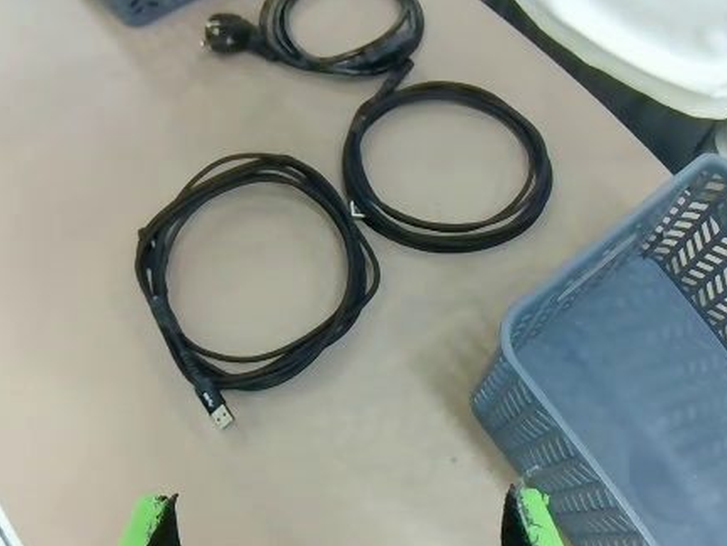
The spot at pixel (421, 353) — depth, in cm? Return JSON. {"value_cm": 41.8}
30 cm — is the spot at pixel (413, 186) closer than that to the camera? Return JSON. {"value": false}
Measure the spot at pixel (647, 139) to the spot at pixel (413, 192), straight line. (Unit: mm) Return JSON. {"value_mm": 294}
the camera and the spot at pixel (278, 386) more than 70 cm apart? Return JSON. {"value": false}
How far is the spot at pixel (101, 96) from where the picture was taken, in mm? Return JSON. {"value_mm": 500}
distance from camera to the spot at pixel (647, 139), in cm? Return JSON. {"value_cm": 58.4}
